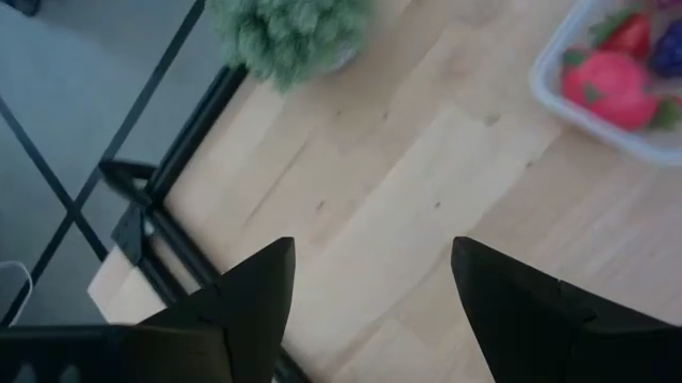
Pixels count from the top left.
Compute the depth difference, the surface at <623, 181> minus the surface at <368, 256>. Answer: Looks like -2.9 in.
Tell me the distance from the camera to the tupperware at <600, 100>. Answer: It's 9.6 in away.
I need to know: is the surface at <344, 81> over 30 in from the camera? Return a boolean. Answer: False
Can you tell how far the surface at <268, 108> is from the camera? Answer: About 15.6 in from the camera.
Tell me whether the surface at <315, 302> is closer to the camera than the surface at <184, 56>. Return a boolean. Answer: True
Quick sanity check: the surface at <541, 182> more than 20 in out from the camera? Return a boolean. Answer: False
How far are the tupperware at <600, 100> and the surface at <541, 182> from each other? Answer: Looks like 3.0 in.
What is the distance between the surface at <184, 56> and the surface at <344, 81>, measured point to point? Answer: ~58.3 in
